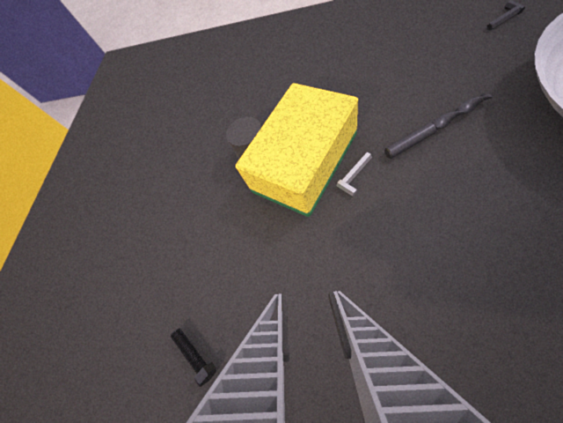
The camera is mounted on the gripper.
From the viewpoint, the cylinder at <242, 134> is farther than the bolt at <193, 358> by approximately 4.4 centimeters.
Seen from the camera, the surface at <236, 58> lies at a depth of 30.5 centimeters.
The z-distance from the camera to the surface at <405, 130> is 21.5 centimeters.
